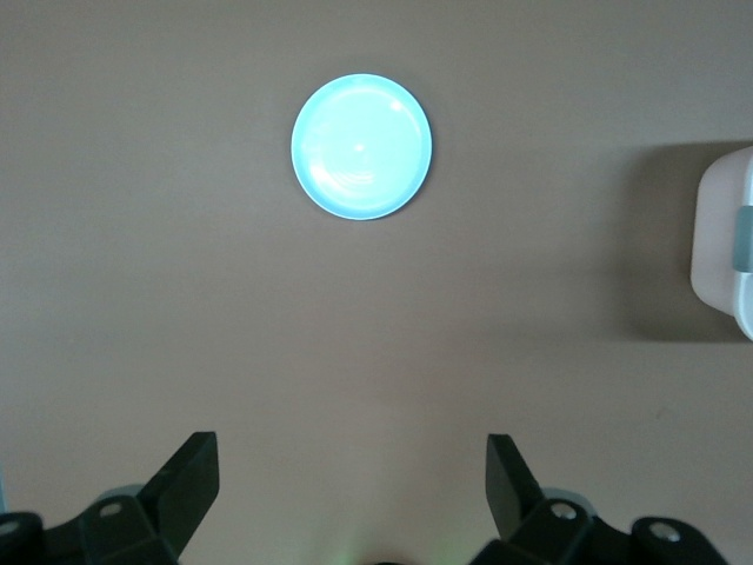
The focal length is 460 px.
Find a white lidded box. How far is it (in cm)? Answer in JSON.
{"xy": [725, 247], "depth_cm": 49.7}
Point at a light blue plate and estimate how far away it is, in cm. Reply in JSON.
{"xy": [360, 146], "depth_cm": 60.6}
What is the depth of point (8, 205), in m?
0.679
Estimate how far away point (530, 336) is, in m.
0.632
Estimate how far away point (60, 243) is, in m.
0.681
